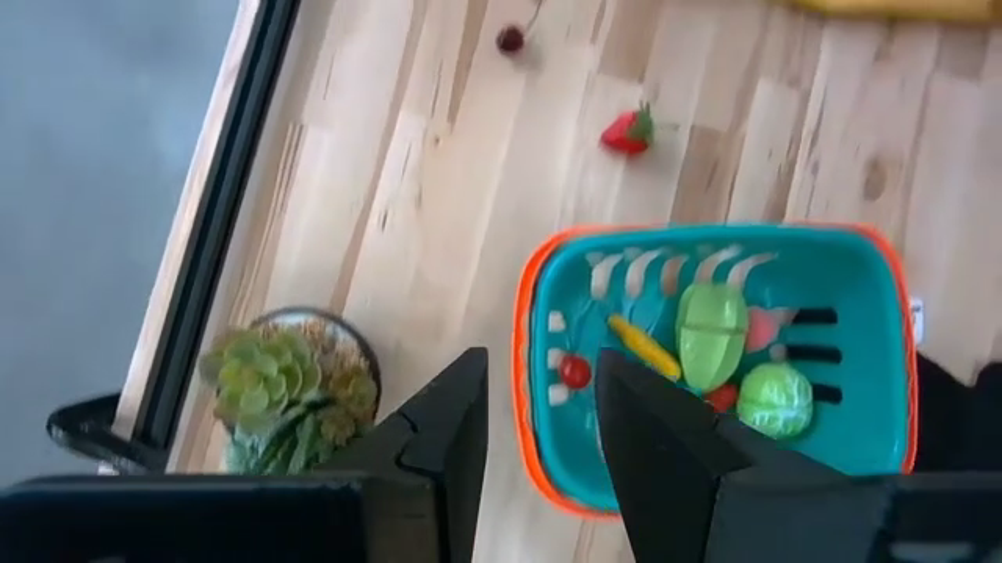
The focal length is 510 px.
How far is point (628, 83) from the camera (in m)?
0.40
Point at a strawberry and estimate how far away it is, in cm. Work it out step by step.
Position in the image: (628, 135)
Edges: (614, 151), (650, 114)
Size in the image = √((650 - 614)² + (151 - 114)²) = 52 px
Physical size ≈ 3.6 cm
Distance from the camera = focal length · physical size / size in the image = 510 · 3.6 / 52 = 35.3 cm
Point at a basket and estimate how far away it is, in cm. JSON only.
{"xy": [819, 268], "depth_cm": 33.5}
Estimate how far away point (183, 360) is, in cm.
35.9
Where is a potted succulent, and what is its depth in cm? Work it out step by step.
Position in the image: (290, 369)
Edges: (214, 412), (375, 366)
Size in the image = √((375 - 214)² + (412 - 366)²) = 167 px
Physical size ≈ 9.6 cm
Distance from the camera = focal length · physical size / size in the image = 510 · 9.6 / 167 = 29.3 cm
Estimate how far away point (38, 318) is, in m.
1.18
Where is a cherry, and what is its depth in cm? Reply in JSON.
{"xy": [575, 372], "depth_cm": 36.3}
